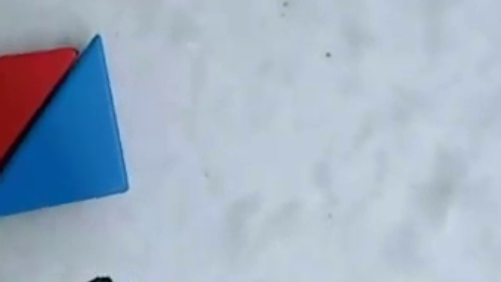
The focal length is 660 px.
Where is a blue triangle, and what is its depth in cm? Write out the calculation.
Location: (58, 154)
Edge pixels: (30, 126), (124, 191)
Apparent size = sqrt((124 - 30)^2 + (191 - 126)^2) = 114 px
Actual size: about 3.3 cm
Distance = focal length * actual size / apparent size = 660 * 3.3 / 114 = 19.1 cm
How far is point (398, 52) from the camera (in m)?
0.232
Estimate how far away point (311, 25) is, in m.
0.225
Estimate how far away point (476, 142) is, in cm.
23.9
